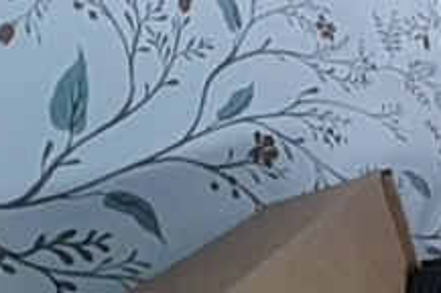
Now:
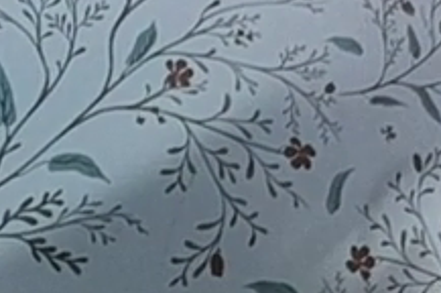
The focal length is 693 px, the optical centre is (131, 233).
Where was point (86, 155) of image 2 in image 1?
[148, 203]
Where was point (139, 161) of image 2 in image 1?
[201, 232]
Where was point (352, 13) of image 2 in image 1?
[428, 153]
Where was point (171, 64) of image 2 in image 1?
[259, 136]
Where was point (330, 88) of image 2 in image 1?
hidden
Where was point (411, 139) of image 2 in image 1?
out of view
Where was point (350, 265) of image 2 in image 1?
out of view
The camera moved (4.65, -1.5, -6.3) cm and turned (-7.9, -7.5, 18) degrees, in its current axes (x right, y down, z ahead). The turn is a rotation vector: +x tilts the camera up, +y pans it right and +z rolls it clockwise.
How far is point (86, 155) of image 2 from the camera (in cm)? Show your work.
Same point in image 1: (148, 203)
Lens distortion: small
Without the rotation = (148, 203) rotated by (7.9, 7.5, -18) degrees = (214, 88)
Shift in x = 214 - 86 = 128 px
Pixels from centre = 214 - 131 = 83 px
Depth = (focal length * move right - pixels from centre * move ahead) / shift = (693 * 4.65 - 83 * (-6.3)) / 128 = (3222.45 - (-522.9)) / 128 = 3745.35 / 128 = 29.3 cm
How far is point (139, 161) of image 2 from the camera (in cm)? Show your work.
Same point in image 1: (201, 232)
Lens distortion: small
Without the rotation = (201, 232) rotated by (7.9, 7.5, -18) degrees = (275, 99)
Shift in x = 275 - 139 = 136 px
Pixels from centre = 275 - 131 = 144 px
Depth = (focal length * move right - pixels from centre * move ahead) / shift = (693 * 4.65 - 144 * (-6.3)) / 136 = (3222.45 - (-907.2)) / 136 = 4129.65 / 136 = 30.4 cm
